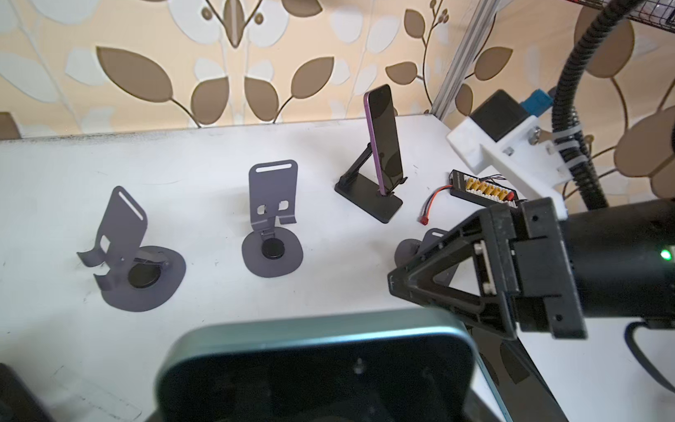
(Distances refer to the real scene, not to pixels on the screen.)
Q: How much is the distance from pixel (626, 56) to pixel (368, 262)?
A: 598 mm
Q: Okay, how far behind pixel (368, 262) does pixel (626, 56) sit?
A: 125 mm
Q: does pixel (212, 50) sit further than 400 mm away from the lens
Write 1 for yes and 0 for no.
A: 1
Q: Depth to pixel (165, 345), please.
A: 276 mm
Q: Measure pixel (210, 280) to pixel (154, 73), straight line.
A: 379 mm
